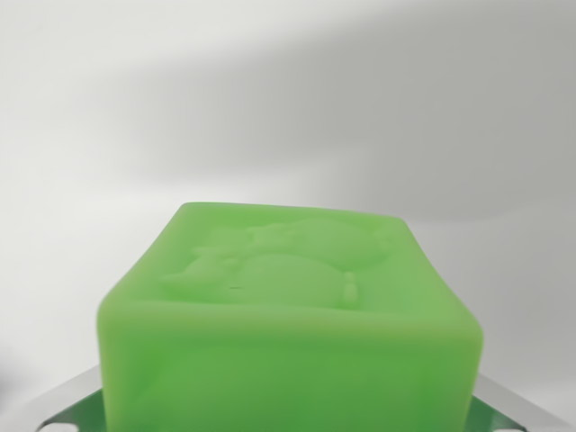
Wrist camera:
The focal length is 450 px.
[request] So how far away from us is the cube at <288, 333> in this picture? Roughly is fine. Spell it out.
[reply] Sixty-five millimetres.
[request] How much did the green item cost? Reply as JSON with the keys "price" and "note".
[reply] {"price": null, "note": "The photo doesn't show what it cost."}
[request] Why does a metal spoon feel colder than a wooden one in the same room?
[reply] Metal conducts heat away from your hand faster than wood does, so it feels colder even at the same temperature.
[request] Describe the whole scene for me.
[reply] A bright green block with rounded edges is close to the camera, with raised animal-like shapes on its top face. Behind it is a plain white surface with soft grey shadows across it. Parts of the gripper show at the bottom, on either side of the block.
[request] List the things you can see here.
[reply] Green block with raised animal shapes, white surface, parts of the gripper
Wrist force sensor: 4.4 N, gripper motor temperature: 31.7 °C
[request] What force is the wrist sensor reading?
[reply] The wrist force sensor reads 4.4 N.
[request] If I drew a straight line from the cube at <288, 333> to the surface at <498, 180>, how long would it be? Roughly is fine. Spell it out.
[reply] One hundred fifty-four millimetres.
